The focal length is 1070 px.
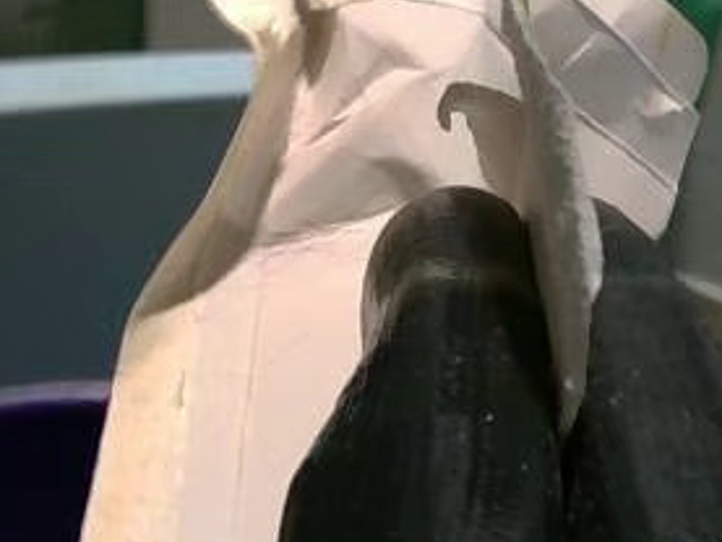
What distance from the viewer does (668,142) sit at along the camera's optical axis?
0.466ft

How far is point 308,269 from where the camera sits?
0.130 meters

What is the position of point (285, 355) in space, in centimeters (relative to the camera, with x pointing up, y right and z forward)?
(-1.0, -0.8, 12.5)

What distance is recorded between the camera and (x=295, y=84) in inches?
5.13

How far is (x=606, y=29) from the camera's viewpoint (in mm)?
138

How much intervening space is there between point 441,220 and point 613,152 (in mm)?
63

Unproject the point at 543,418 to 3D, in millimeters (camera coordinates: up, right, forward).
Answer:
(-9, 11, 65)

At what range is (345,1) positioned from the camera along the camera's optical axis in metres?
0.128

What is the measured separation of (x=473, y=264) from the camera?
0.251ft

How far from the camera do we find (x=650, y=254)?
75 mm

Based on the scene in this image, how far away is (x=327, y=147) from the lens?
0.421 feet

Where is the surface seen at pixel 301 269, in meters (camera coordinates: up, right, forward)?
(0.000, -0.007, 0.130)

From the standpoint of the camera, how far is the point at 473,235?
0.081 metres
